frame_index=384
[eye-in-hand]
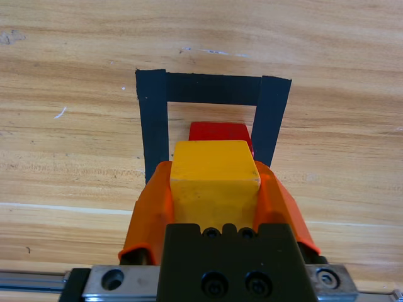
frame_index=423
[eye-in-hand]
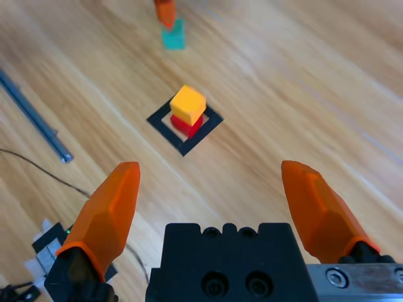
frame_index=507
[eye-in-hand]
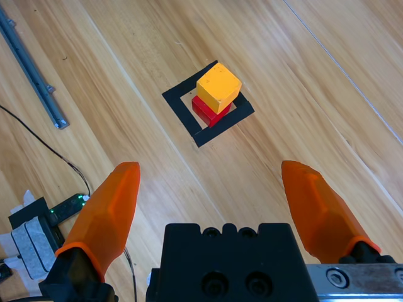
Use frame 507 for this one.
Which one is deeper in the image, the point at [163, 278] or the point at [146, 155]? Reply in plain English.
Out of the point at [146, 155] and the point at [163, 278], the one further from the camera is the point at [146, 155].
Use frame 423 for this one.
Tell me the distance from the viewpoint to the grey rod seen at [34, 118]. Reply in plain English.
Looking through the camera, the grey rod seen at [34, 118] is about 0.452m away.
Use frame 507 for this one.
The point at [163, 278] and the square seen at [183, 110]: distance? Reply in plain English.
The estimated distance from the square seen at [183, 110] to the point at [163, 278] is 0.326m.
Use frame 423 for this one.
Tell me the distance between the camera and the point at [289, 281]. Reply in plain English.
From the look of it, the point at [289, 281] is 0.065m from the camera.
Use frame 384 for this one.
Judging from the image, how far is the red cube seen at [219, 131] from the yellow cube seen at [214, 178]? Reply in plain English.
As the crow flies, the red cube seen at [219, 131] to the yellow cube seen at [214, 178] is 0.061m.
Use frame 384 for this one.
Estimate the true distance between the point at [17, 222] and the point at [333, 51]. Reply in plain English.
Measured point to point, the point at [17, 222] and the point at [333, 51] are 0.312m apart.
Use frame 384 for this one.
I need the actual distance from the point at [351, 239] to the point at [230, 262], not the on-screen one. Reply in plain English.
The point at [230, 262] lies at a distance from the point at [351, 239] of about 0.231m.
